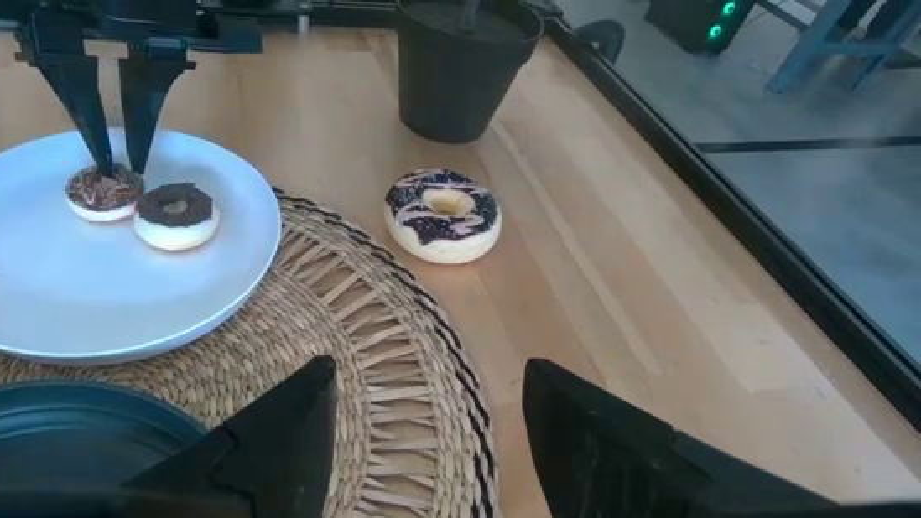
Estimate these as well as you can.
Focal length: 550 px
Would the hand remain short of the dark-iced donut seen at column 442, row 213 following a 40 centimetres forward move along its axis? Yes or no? No
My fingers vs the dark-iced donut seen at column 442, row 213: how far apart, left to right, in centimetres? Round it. Right by 3 centimetres
